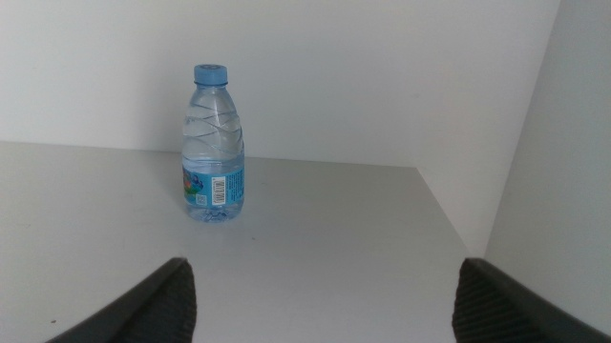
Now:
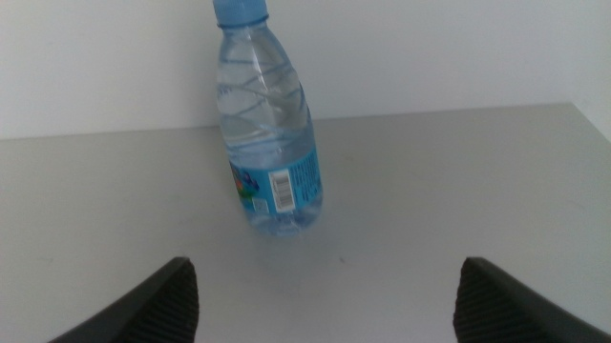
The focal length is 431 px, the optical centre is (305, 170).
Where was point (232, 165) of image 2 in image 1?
[185, 170]
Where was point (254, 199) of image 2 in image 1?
[197, 195]
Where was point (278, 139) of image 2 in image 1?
[221, 156]
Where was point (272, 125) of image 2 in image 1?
[219, 147]
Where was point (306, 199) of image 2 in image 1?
[233, 199]
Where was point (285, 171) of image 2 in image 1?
[223, 178]
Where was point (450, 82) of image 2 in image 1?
[339, 142]
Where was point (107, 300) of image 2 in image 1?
[83, 251]
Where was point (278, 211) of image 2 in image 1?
[213, 204]
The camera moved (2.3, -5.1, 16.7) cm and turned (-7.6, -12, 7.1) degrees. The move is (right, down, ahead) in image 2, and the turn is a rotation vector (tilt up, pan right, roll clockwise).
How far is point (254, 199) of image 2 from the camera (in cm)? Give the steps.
Match in image 1: (197, 195)
Lens distortion: small
Without the rotation = (197, 195) rotated by (7.6, 12, -7.1) degrees = (290, 145)
Shift in y = 145 - 199 = -54 px
Pixels from centre = 145 - 170 = -25 px
Depth = (focal length * move down - pixels from centre * move ahead) / shift = (431 * (-5.1) - (-25) * 16.7) / (-54) = (-2198.1 - (-417.5)) / (-54) = -1780.6 / (-54) = 33.0 cm
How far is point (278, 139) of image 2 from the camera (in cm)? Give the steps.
Match in image 1: (221, 156)
Lens distortion: small
Without the rotation = (221, 156) rotated by (7.6, 12, -7.1) degrees = (307, 104)
Shift in y = 104 - 139 = -35 px
Pixels from centre = 104 - 170 = -66 px
Depth = (focal length * move down - pixels from centre * move ahead) / shift = (431 * (-5.1) - (-66) * 16.7) / (-35) = (-2198.1 - (-1102.2)) / (-35) = -1095.9 / (-35) = 31.3 cm
